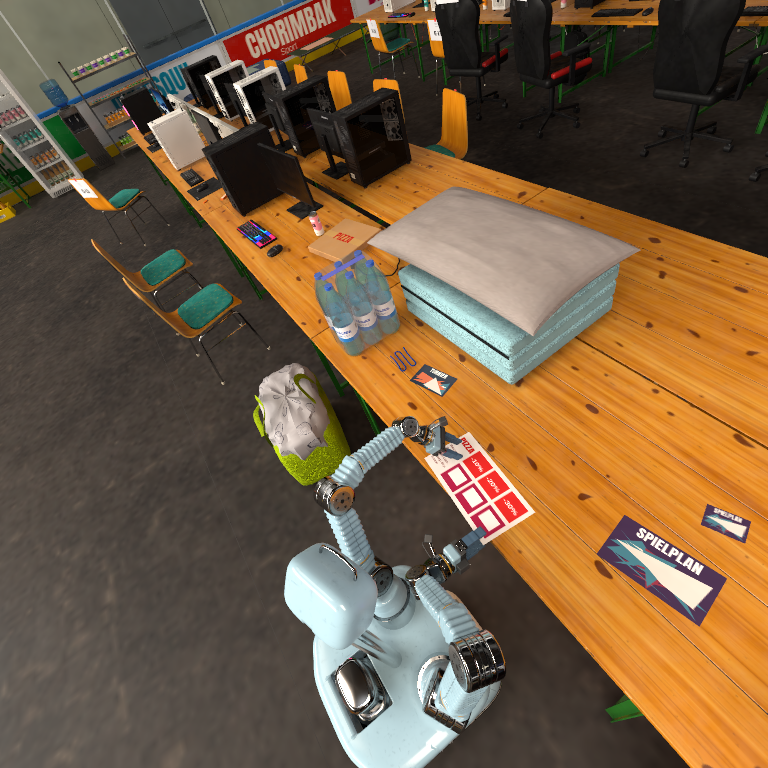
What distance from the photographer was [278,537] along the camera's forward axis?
2.298 metres

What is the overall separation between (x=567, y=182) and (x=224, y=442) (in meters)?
3.573

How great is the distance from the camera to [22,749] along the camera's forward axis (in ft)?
6.396

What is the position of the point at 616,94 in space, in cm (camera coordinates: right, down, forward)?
(251.0, -312.6, 459.8)

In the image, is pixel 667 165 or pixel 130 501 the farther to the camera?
pixel 667 165

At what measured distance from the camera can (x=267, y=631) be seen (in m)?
2.007

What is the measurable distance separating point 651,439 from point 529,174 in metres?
3.449

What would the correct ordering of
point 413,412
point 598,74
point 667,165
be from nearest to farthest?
point 413,412
point 667,165
point 598,74

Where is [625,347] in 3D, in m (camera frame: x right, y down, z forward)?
(0.910, -0.138, 1.605)

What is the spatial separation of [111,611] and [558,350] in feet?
8.514

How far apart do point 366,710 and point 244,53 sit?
10834 millimetres

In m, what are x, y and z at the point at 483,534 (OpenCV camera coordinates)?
(0.293, 0.443, 1.253)

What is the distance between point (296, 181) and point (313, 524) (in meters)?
2.110

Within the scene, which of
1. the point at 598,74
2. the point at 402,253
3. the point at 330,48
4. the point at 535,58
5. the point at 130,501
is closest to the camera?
the point at 402,253

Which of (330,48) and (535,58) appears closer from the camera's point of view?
(535,58)

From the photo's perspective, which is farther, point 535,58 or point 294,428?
point 535,58

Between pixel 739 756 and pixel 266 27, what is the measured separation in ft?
37.256

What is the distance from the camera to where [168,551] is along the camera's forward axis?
7.920ft

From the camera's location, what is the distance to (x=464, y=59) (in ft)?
15.262

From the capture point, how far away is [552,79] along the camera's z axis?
4000 millimetres

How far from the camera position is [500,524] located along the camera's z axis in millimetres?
1309

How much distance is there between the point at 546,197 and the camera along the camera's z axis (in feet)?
7.754

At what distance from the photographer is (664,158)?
362.3cm
